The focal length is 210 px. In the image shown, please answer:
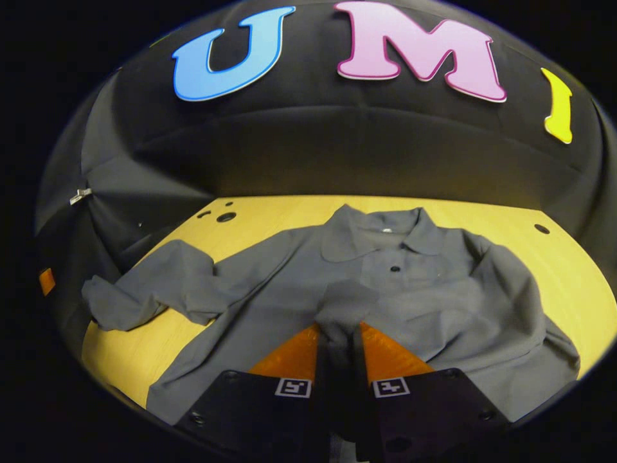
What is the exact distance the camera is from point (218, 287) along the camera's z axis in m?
0.257

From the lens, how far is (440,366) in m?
0.120

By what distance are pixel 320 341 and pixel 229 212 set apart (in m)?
0.481

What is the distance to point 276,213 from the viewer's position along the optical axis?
1.571 ft

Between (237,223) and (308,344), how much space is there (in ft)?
1.327

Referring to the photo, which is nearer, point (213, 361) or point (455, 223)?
point (213, 361)

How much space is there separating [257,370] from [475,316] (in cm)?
23.5

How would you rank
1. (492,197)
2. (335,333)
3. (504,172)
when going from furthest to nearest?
(492,197)
(504,172)
(335,333)

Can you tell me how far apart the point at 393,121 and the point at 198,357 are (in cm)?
52.6

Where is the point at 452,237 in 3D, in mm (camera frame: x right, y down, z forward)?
(258, 11, 308)

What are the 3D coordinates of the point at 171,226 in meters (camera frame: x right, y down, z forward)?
(-0.482, -0.023, 0.608)

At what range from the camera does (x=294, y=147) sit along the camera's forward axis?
0.428 m

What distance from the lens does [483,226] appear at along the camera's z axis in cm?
32.2

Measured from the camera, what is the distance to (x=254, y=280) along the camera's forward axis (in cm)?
28.5

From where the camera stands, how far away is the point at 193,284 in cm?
24.7

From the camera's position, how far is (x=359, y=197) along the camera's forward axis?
0.495 m

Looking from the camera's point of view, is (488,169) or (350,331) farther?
(488,169)

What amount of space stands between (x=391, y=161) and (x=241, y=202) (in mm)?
410

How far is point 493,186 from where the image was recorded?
36.1cm

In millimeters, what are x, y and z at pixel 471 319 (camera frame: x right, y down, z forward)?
(180, 113, 158)

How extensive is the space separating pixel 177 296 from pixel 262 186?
0.397 metres

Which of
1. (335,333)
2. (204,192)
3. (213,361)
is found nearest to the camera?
(335,333)

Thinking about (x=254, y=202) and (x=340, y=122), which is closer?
(x=340, y=122)
